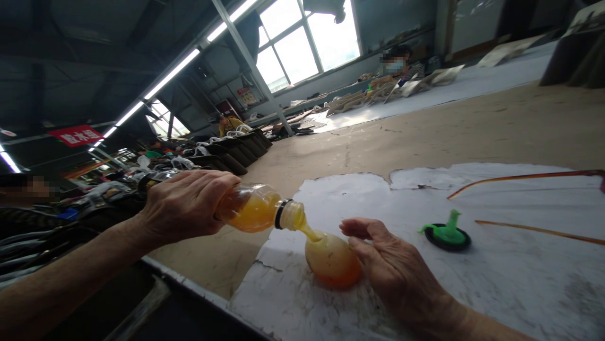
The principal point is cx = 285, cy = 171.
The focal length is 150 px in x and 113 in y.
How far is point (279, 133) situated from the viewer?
42.88 inches

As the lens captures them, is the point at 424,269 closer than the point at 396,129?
Yes

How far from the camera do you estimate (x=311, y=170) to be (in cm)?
52.4

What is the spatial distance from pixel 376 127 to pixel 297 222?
68.6 cm

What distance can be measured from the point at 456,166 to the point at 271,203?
0.39 metres

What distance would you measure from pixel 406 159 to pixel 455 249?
10.91 inches

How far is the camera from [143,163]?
2526 mm

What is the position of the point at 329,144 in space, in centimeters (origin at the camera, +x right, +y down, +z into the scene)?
(19.0, -15.4, 66.2)

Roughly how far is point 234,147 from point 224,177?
0.64 meters

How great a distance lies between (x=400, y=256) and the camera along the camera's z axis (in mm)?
139

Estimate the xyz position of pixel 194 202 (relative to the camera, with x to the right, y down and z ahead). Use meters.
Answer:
(-0.086, 0.039, 0.142)

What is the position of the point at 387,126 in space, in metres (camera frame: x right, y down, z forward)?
(0.407, -0.236, 0.612)

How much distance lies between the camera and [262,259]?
0.26m

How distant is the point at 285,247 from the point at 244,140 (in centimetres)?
70.1

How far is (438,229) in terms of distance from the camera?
19.4 cm

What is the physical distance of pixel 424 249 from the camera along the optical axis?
0.20 m

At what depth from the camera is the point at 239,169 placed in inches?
27.85

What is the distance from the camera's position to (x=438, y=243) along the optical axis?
0.19m

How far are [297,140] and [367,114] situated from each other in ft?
1.62
